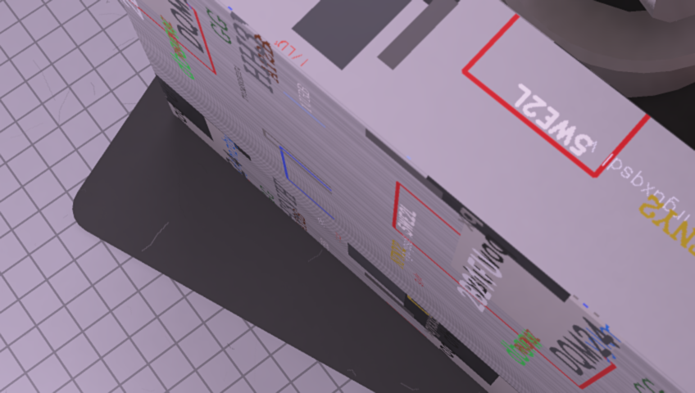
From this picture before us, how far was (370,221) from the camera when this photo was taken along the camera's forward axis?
0.359 meters

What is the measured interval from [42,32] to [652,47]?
294 mm

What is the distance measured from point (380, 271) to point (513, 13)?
15.2cm

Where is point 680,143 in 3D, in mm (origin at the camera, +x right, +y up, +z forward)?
(91, 14, 275)

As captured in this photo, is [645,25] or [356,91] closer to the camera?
[356,91]

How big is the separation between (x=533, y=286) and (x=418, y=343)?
0.580 ft

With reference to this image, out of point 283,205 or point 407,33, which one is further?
point 283,205

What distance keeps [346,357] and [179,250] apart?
0.301 feet

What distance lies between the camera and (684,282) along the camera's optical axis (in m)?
0.263

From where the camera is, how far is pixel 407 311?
43.4cm

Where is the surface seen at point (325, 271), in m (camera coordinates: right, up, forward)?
(-0.010, -0.034, 0.459)

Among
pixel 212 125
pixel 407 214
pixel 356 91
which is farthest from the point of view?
pixel 212 125

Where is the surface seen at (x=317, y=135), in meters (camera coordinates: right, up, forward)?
(-0.010, 0.020, 0.323)

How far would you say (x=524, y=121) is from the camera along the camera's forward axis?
0.913ft

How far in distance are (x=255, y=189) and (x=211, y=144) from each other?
0.029 metres

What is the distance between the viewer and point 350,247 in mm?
420

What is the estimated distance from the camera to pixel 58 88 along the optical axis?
1.611 feet

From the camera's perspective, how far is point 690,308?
261 mm

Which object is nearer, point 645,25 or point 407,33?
point 407,33

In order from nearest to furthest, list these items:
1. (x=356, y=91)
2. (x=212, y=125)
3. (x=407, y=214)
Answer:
(x=356, y=91)
(x=407, y=214)
(x=212, y=125)

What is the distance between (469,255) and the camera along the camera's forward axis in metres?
0.300

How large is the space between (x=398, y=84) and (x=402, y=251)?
92 millimetres

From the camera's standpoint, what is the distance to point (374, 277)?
431mm
